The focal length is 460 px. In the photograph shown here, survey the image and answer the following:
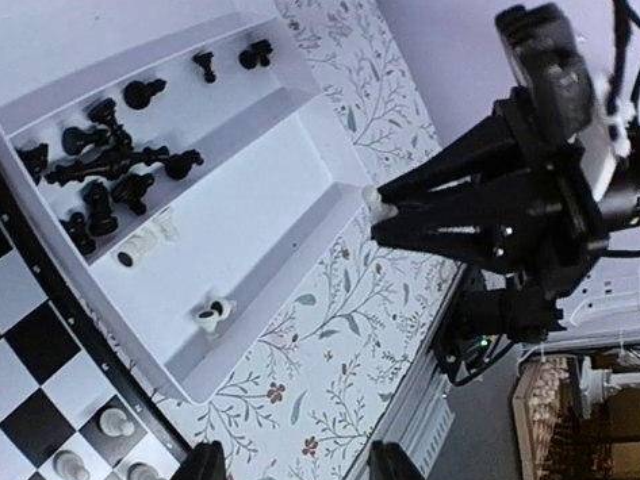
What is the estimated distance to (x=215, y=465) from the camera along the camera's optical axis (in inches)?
3.43

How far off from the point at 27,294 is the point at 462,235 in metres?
0.22

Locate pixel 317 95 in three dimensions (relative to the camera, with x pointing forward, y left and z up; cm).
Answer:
(39.4, 0.2, 12.8)

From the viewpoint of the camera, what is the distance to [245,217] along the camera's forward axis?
34.4 centimetres

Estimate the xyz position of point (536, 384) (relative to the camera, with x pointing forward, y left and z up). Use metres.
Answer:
(0.769, -0.404, -0.270)

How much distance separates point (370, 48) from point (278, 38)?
0.22m

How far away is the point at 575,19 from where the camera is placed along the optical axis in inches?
20.65

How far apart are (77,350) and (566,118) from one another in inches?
10.00

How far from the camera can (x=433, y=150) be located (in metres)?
0.64

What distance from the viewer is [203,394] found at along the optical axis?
256 millimetres

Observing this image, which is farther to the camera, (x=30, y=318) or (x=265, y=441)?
(x=265, y=441)

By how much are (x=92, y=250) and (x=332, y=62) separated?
1.132ft

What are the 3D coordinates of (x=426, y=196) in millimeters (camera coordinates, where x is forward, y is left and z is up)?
(223, -53, 21)

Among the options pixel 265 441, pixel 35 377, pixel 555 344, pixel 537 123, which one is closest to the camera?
pixel 537 123

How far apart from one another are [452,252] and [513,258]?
0.105 feet

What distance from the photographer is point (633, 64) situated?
0.51m

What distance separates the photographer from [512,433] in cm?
73.3

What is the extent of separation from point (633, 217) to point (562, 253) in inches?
2.23

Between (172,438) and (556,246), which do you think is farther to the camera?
(172,438)

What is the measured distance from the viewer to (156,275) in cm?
27.8

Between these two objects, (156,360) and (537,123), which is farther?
(156,360)

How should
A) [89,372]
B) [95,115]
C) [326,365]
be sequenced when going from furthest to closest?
[326,365] > [95,115] > [89,372]

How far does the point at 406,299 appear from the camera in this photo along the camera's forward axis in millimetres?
512
